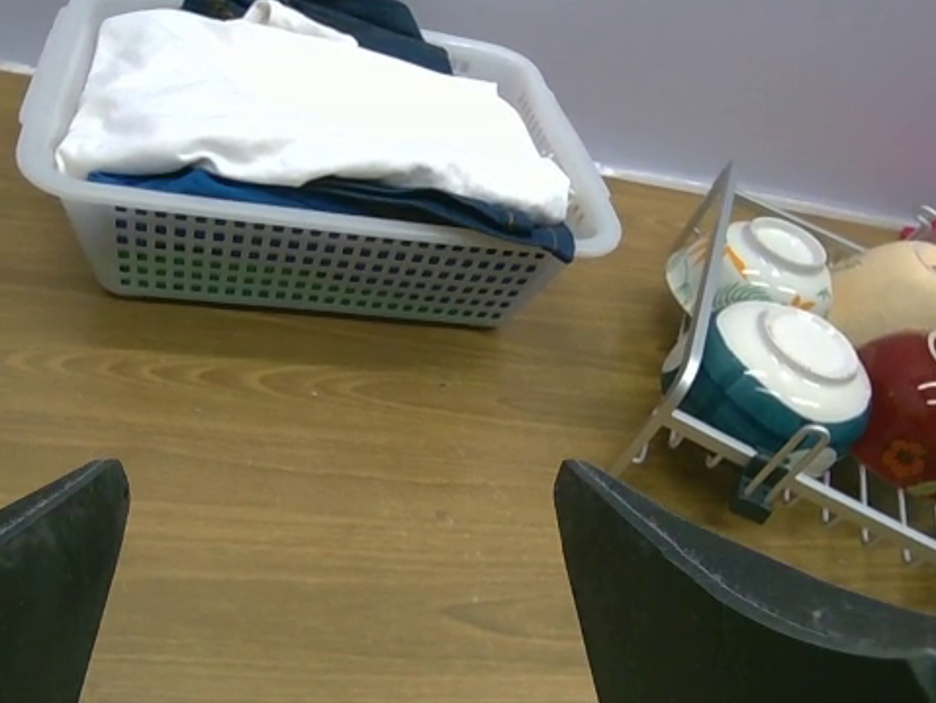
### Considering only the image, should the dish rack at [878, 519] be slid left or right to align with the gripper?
left

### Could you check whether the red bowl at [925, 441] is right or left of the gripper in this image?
right

